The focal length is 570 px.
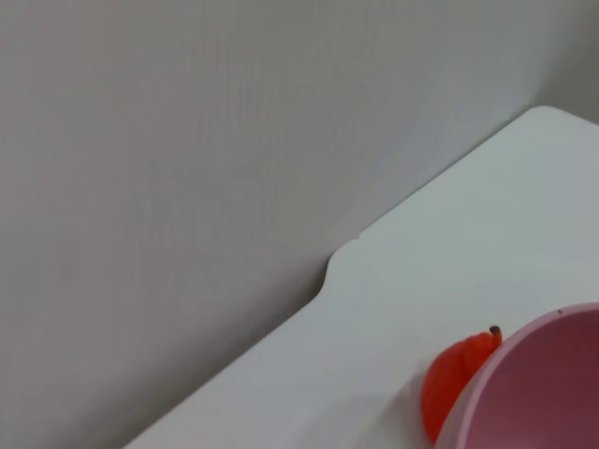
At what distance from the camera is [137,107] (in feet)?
0.857

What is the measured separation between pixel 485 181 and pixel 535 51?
0.154m

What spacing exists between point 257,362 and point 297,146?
0.509 ft

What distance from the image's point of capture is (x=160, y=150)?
11.21 inches

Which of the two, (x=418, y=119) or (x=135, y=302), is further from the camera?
(x=418, y=119)

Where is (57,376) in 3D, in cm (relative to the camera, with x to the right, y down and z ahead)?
(-12.8, 8.1, 31.3)

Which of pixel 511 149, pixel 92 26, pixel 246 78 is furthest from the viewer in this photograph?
pixel 511 149

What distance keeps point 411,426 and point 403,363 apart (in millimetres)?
48

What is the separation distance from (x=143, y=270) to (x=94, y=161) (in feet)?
0.271

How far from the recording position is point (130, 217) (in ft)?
0.961

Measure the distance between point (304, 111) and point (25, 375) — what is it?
216 mm

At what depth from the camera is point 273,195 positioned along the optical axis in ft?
1.245

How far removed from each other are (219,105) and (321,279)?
0.235 metres

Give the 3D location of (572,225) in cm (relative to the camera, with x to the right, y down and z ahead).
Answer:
(25.4, -0.1, 52.4)

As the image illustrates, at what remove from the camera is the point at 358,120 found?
0.411 metres

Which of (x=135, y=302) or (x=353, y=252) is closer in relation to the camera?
(x=135, y=302)

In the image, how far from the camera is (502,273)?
476mm

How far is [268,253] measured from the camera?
41.1cm

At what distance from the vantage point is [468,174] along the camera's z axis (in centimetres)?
57.7

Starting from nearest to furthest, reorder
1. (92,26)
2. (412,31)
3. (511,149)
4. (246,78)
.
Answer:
(92,26), (246,78), (412,31), (511,149)

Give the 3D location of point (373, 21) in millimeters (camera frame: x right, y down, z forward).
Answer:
(51, -130, 362)

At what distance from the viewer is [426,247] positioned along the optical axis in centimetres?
49.8

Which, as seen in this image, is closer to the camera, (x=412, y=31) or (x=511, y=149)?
(x=412, y=31)
